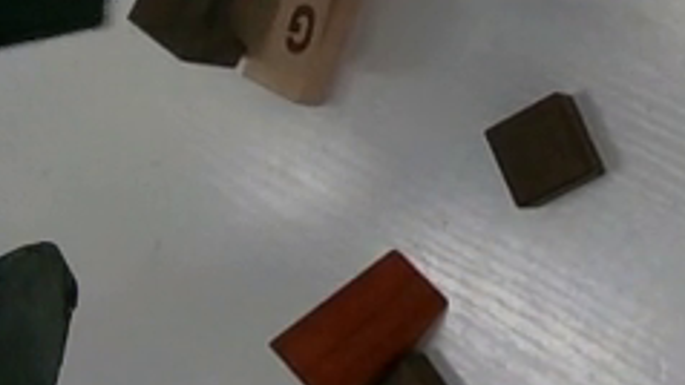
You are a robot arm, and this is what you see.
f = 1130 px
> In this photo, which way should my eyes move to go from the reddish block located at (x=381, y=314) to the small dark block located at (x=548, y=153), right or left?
right
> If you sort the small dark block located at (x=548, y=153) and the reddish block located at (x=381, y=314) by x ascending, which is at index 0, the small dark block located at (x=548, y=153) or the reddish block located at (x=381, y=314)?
the reddish block
